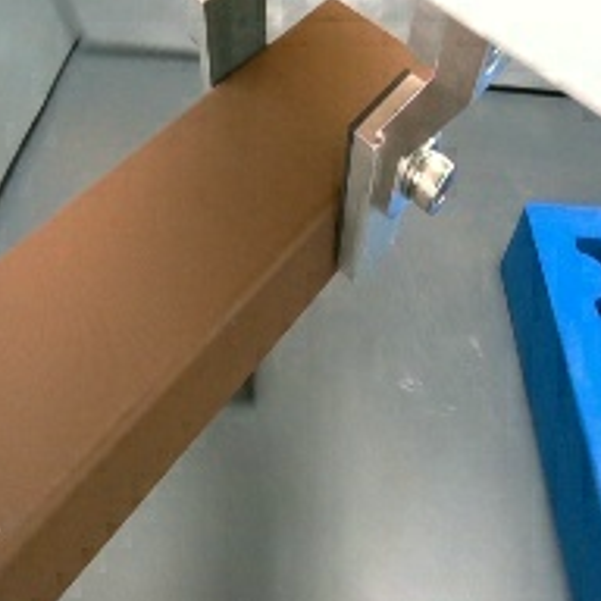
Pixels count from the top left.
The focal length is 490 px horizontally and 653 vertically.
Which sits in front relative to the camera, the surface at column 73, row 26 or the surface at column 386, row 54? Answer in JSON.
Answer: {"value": "surface at column 386, row 54"}
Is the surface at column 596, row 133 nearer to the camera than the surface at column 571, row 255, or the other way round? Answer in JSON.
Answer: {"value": "surface at column 571, row 255"}
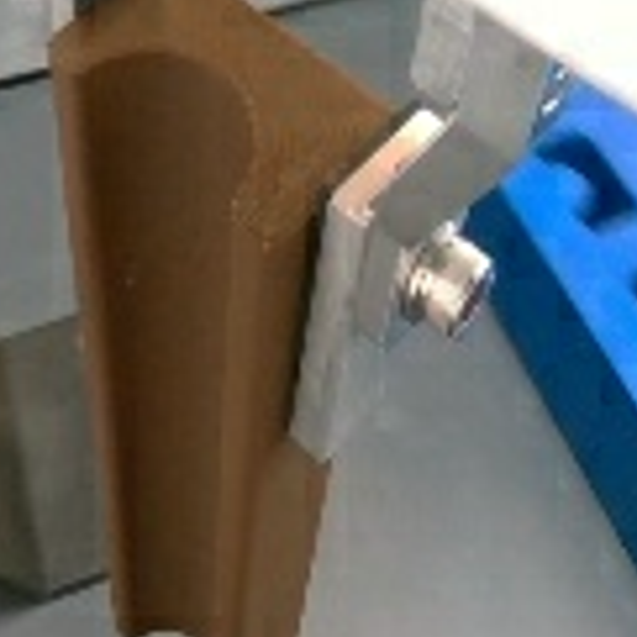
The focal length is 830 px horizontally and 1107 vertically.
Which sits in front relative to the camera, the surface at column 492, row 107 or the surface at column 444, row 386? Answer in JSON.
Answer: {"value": "surface at column 492, row 107"}
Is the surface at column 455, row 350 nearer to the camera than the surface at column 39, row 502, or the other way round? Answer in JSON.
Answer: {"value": "surface at column 39, row 502"}
